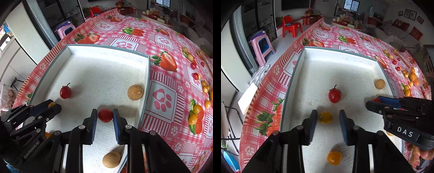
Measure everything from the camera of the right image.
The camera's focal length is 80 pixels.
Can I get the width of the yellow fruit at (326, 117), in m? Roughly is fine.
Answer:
0.02m
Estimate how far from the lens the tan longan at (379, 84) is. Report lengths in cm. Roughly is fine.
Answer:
About 17cm from the camera.
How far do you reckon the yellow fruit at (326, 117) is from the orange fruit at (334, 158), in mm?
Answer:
It's about 60mm.
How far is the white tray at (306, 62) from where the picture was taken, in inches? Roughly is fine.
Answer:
That's 7in.
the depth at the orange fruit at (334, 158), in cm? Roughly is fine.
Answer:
8cm.
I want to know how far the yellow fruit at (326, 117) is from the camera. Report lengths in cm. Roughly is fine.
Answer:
It's roughly 11cm from the lens.
